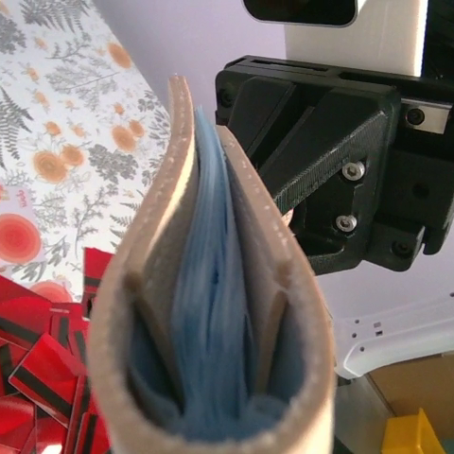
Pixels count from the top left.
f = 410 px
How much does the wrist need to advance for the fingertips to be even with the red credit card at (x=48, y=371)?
around 20.8 centimeters

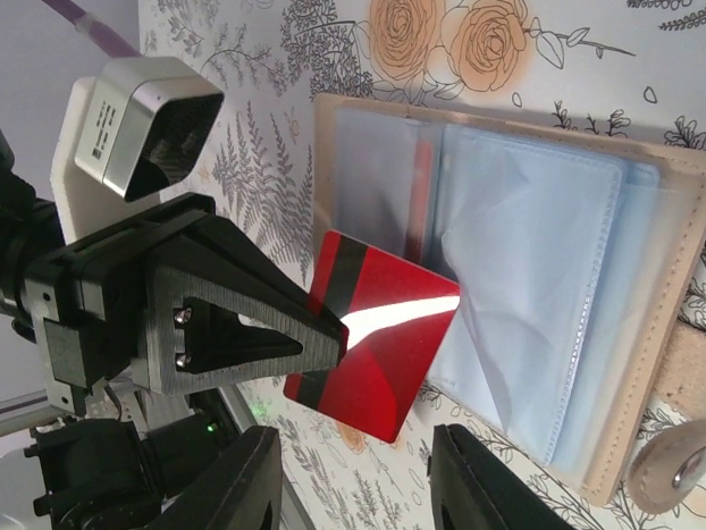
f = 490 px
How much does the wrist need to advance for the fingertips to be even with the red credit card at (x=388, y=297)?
around 8.9 centimeters

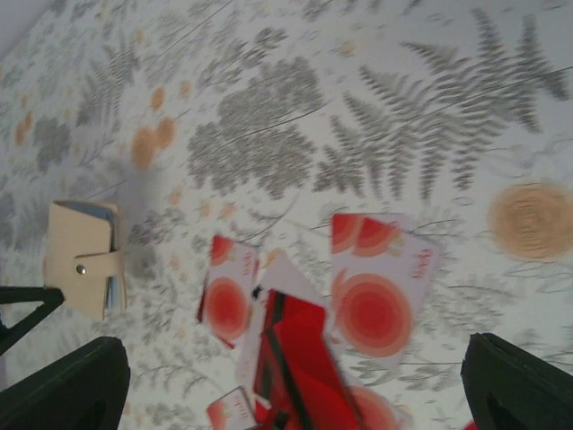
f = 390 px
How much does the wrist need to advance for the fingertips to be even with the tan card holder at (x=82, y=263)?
around 23.0 centimeters

